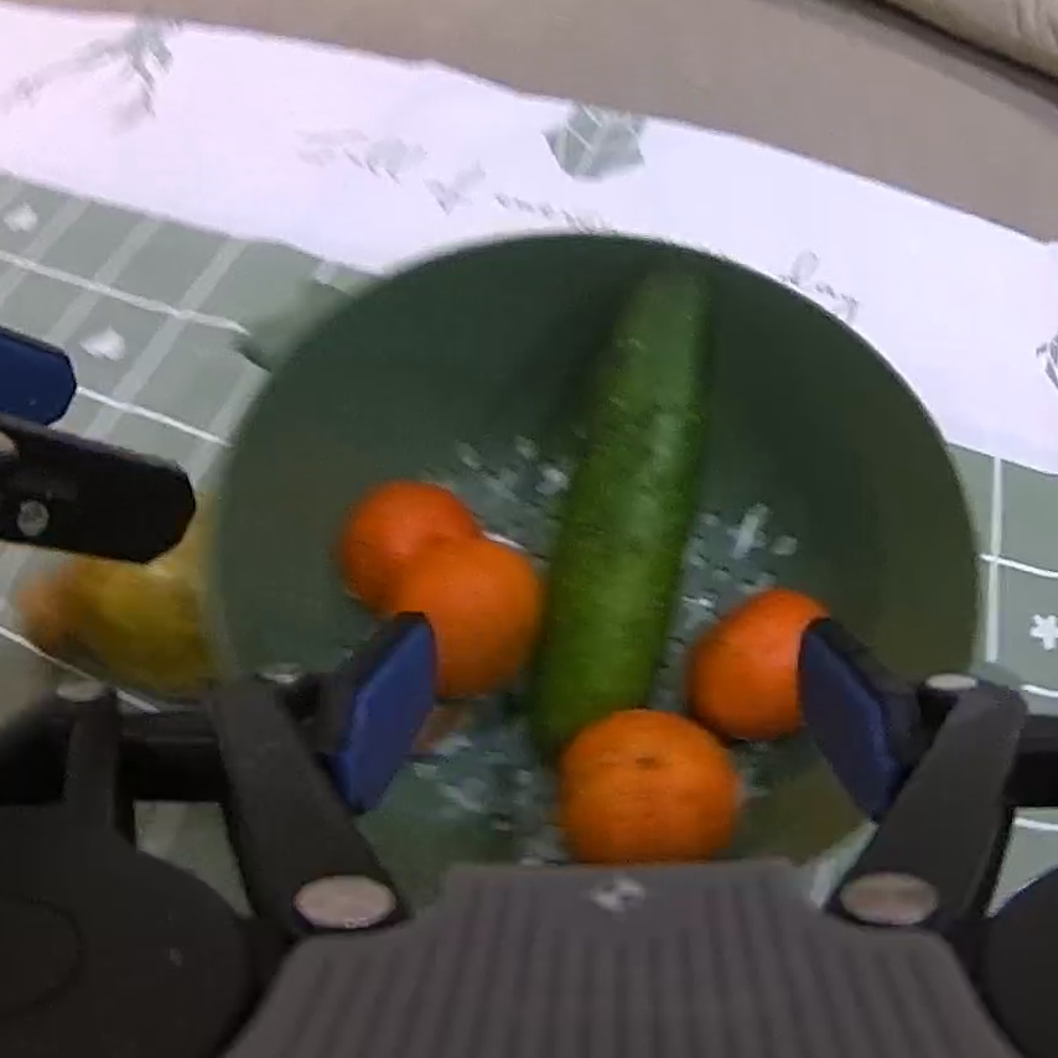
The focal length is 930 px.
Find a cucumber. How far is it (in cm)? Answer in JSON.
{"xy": [634, 488], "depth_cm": 25.4}
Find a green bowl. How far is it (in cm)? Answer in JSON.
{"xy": [456, 371], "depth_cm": 30.1}
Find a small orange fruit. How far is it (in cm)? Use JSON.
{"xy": [648, 784], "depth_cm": 21.3}
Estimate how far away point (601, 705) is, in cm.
24.6
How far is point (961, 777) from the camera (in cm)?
7.5
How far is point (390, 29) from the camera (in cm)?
50.4
